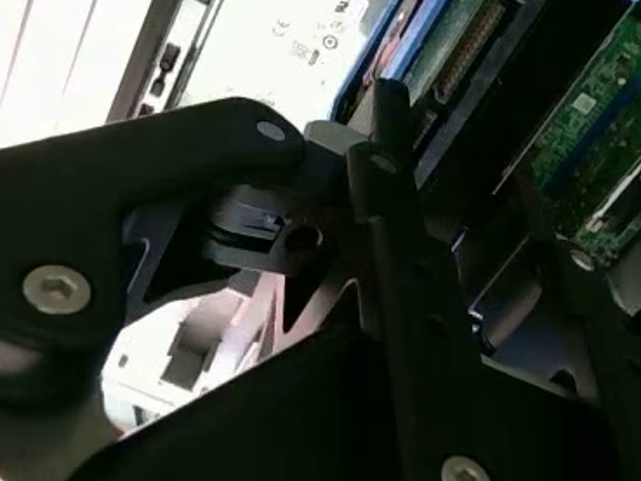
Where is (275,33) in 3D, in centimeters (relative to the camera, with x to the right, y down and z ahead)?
(-2.0, -9.3, 31.0)

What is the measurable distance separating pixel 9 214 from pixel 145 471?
3.3 cm

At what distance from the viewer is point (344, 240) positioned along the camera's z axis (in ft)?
0.34

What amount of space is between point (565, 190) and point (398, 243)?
15.79 inches

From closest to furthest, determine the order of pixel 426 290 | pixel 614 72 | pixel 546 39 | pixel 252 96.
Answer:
pixel 426 290 < pixel 546 39 < pixel 252 96 < pixel 614 72

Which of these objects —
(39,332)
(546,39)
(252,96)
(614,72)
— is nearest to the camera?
(39,332)

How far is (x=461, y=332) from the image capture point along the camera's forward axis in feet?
0.28

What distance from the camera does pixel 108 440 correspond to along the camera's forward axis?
0.07 meters

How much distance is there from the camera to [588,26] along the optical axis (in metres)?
0.12

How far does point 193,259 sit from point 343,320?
2.8 centimetres

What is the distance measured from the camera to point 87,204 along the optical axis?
0.273 ft

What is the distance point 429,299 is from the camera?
8.7 cm

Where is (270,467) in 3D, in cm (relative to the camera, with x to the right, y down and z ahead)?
(-0.5, 2.2, 6.8)

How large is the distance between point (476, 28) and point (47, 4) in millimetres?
430

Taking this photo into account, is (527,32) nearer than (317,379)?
No

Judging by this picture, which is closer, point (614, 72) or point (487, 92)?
point (487, 92)

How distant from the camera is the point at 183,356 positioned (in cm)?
63.0

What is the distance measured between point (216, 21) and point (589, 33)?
0.22m

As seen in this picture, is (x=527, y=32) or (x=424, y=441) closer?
(x=424, y=441)

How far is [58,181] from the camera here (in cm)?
8.4

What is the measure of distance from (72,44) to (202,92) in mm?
213

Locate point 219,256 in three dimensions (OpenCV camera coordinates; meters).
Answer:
(-0.016, 0.002, 0.111)

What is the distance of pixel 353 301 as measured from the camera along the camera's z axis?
95mm
